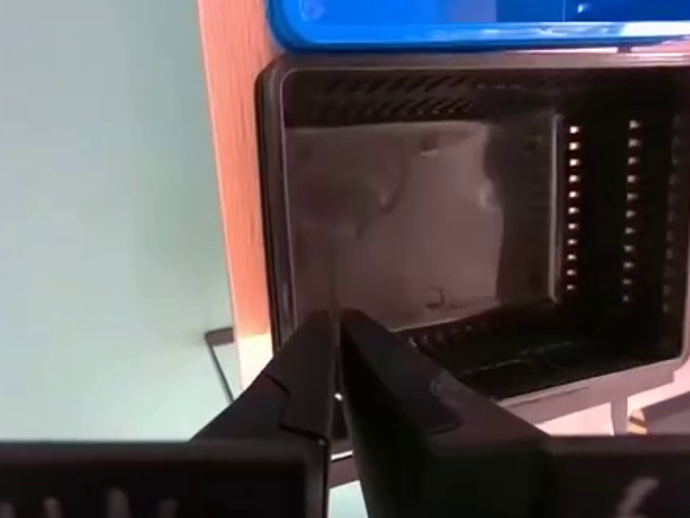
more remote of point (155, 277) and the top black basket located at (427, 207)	point (155, 277)
